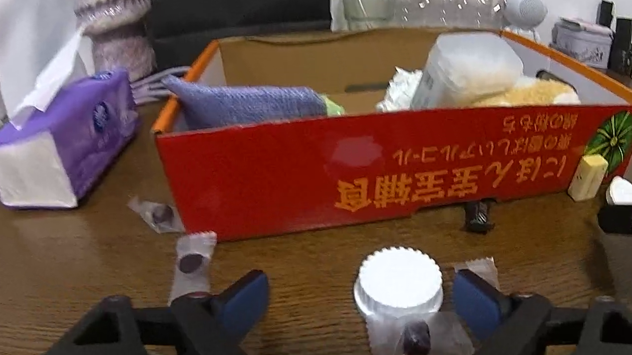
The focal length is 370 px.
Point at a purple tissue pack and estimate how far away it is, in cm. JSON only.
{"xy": [48, 161], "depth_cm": 19.6}
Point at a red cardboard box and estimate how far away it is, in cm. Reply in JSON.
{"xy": [361, 166], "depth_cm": 18.9}
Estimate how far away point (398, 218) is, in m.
0.221
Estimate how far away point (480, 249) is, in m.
0.199
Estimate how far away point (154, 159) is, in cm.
28.1
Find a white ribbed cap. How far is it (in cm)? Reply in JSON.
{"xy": [397, 282], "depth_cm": 16.0}
